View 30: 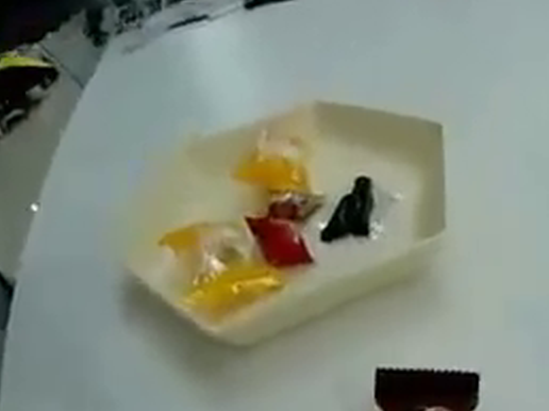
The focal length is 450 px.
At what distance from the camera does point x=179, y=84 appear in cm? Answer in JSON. {"result_cm": 66.1}
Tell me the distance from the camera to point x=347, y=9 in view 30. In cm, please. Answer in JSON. {"result_cm": 82.7}
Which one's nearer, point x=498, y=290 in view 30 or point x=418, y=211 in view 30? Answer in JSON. {"result": "point x=498, y=290 in view 30"}
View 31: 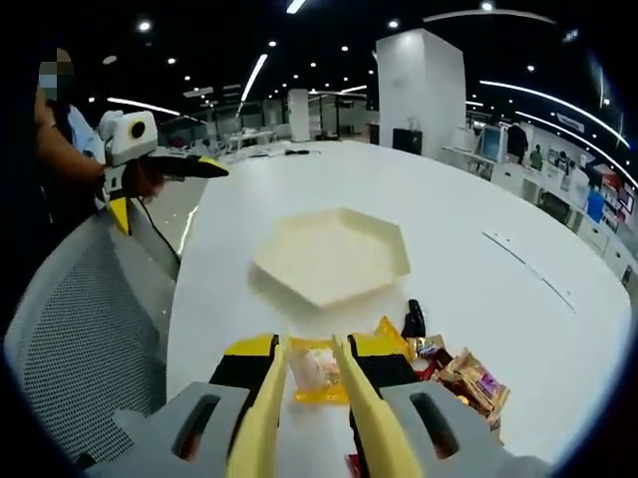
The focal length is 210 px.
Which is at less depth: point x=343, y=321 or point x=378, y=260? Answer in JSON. {"result": "point x=343, y=321"}
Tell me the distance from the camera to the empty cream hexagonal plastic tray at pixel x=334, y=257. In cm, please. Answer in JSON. {"result_cm": 29.9}
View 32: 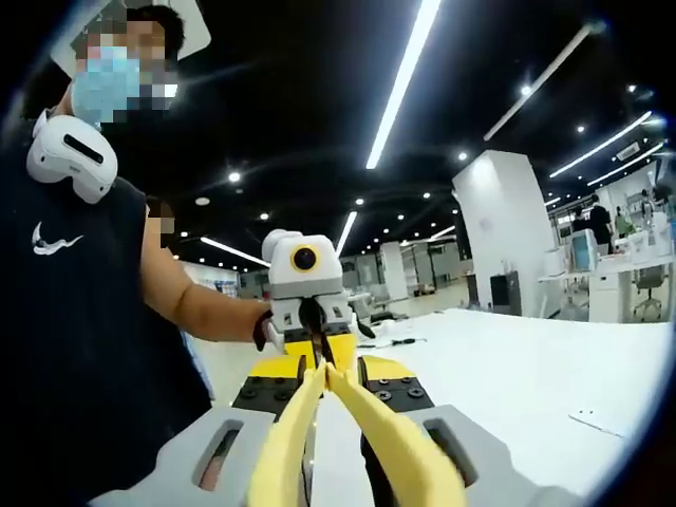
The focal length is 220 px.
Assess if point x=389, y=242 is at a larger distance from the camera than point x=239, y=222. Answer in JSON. {"result": true}
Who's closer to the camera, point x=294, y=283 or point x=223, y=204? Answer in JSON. {"result": "point x=294, y=283"}
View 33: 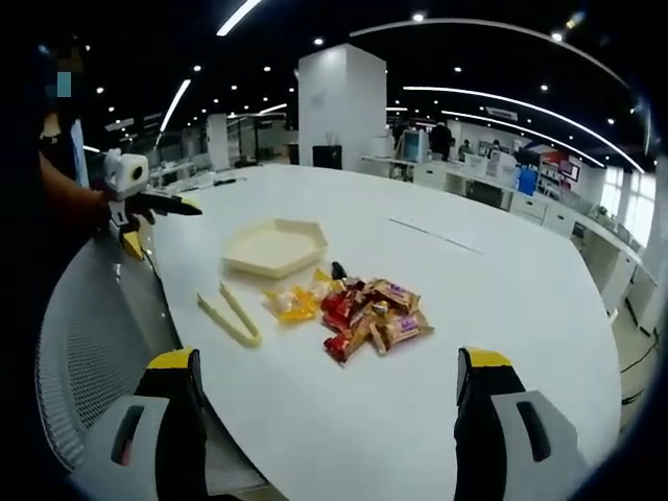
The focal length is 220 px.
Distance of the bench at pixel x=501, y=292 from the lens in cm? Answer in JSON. {"result_cm": 31.7}
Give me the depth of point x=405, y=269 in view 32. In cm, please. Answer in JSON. {"result_cm": 520.5}
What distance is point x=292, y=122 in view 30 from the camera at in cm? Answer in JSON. {"result_cm": 35.7}
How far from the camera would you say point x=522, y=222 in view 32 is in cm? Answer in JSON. {"result_cm": 208.1}
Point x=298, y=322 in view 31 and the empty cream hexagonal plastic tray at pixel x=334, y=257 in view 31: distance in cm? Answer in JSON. {"result_cm": 11.5}
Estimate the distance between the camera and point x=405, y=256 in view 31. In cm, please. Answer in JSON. {"result_cm": 25.1}
